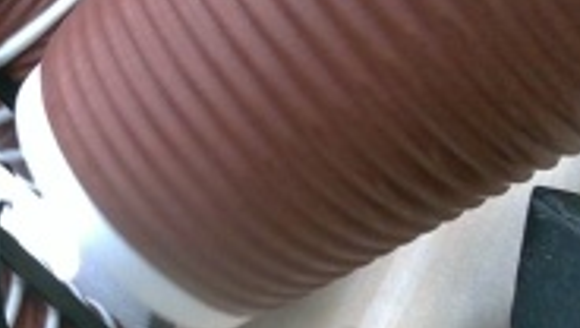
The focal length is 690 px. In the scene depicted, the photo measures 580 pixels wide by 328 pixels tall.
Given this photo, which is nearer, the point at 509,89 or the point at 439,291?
the point at 509,89

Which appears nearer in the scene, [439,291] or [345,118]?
[345,118]

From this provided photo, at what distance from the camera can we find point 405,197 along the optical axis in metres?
0.103

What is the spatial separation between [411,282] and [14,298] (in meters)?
0.107

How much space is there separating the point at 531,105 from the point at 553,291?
2.5 centimetres

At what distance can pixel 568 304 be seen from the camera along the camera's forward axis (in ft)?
0.311

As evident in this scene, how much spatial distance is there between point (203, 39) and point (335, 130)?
0.86 inches

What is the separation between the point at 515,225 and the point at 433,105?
0.104 metres

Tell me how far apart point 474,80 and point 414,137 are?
0.011 m

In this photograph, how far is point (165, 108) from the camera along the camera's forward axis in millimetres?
96

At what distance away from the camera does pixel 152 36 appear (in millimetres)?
97

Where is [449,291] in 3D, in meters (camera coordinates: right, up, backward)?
(0.040, -0.033, -0.183)

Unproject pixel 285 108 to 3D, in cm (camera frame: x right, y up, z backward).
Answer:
(-0.1, 0.7, -9.4)

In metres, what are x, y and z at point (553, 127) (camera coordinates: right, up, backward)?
(0.036, 0.005, -0.102)

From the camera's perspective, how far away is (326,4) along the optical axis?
0.296 feet

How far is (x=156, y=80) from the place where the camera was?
0.096 m

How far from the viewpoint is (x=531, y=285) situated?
10.3 cm

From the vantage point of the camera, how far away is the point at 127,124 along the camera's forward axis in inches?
3.88

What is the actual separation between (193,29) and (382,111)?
2.8 centimetres

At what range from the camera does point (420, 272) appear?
0.629 ft
